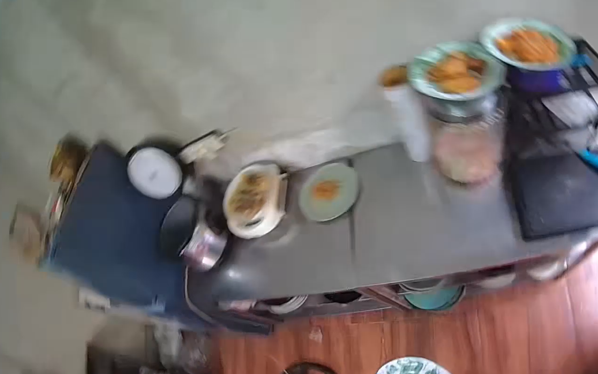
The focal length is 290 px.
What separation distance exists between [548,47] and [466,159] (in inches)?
14.15

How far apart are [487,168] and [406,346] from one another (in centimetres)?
105.5

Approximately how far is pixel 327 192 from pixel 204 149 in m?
0.446

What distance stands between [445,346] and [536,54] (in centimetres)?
132.2

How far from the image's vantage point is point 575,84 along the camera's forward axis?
1.460ft

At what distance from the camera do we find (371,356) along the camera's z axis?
1.296 meters

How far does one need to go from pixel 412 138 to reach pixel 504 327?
1085 millimetres

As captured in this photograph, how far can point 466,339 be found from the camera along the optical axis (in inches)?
42.53

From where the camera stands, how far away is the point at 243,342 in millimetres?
1705

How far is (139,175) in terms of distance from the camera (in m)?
1.021

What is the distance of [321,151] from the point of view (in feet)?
3.326

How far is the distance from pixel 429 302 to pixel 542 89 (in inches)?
36.74

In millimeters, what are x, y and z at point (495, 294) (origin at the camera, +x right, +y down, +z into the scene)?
(919, 537, 1084)

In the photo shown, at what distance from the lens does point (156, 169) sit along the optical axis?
3.371 feet

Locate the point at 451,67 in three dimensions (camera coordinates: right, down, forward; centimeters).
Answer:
(32.0, -26.6, 52.4)

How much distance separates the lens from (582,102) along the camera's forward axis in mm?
450

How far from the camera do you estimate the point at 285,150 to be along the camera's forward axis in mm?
1024

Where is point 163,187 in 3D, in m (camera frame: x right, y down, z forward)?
(-0.544, 0.003, 1.051)
